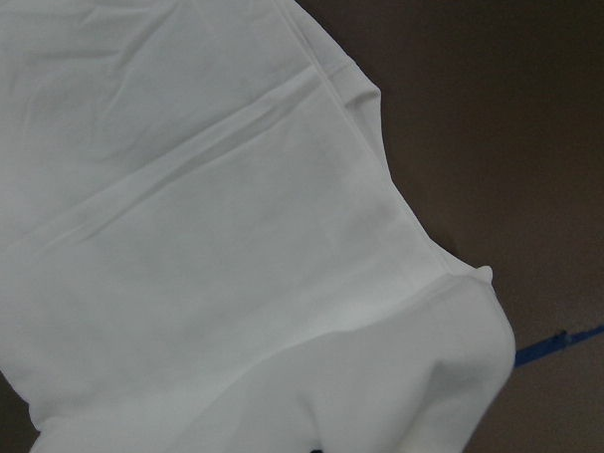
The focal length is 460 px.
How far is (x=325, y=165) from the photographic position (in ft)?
0.963

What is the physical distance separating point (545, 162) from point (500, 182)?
0.029 metres

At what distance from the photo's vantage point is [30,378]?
35.2cm

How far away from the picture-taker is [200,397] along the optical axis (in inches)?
12.90

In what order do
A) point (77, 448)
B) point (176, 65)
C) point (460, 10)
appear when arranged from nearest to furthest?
point (460, 10)
point (176, 65)
point (77, 448)

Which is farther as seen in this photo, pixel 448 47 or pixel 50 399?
pixel 50 399

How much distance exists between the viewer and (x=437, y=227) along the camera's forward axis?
0.294 metres

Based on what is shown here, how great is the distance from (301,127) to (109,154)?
0.435 ft

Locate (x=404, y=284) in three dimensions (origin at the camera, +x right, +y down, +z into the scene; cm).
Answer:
(6.7, 3.7, 29.8)

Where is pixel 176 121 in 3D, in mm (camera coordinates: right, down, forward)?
(-82, -68, 302)

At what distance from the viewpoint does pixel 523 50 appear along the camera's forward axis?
0.271 m

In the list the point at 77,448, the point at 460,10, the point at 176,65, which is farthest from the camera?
the point at 77,448

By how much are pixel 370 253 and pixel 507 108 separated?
121 mm

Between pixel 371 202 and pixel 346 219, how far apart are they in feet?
0.063

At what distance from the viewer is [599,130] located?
27.3 cm

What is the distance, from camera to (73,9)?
0.301m

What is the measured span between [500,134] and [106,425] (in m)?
0.341

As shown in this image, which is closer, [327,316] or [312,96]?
[312,96]

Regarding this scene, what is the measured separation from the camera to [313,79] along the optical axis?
0.935ft

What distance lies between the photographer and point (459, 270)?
0.293 meters

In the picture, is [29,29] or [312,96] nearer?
[312,96]

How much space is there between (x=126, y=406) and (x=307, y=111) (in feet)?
0.827

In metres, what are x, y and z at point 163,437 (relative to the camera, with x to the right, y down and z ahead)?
(-0.097, 0.149, 0.323)
